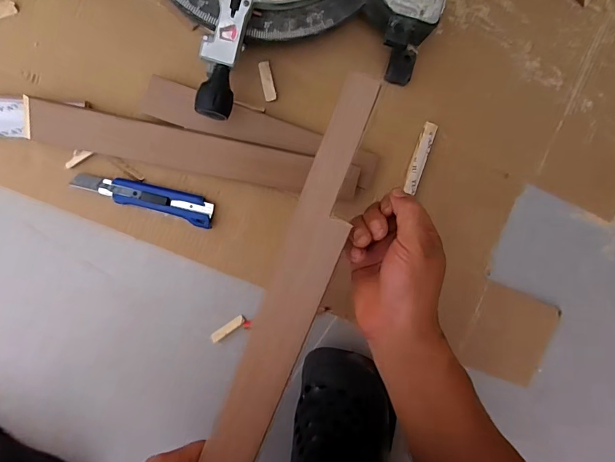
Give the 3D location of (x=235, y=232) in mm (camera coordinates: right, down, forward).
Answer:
(-95, 1, 543)

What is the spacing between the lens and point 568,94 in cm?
55.3

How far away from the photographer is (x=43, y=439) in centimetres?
56.0

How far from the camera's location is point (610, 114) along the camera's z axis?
556mm

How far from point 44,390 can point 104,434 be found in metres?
0.097

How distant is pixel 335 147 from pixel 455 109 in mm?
310

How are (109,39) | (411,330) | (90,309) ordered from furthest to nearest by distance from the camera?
(90,309) → (109,39) → (411,330)

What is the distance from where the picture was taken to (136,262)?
0.550 meters

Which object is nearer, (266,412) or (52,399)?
(266,412)

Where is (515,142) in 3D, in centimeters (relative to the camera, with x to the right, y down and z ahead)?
(29.1, -12.4, 56.0)

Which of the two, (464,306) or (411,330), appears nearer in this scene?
(411,330)

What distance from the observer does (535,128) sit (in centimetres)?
56.1

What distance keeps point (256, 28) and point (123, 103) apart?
0.653 feet

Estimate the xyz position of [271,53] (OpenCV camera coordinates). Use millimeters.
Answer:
(-46, -224, 511)

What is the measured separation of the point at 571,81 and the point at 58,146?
677mm

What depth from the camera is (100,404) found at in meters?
0.567

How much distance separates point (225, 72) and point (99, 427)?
49.1 centimetres

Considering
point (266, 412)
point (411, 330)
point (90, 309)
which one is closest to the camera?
point (411, 330)

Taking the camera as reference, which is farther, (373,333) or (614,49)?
(614,49)

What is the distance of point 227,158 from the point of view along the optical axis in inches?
20.78

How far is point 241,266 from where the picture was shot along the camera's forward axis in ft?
1.787

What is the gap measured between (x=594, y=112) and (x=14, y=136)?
75.8cm

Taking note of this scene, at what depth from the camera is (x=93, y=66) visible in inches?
19.95
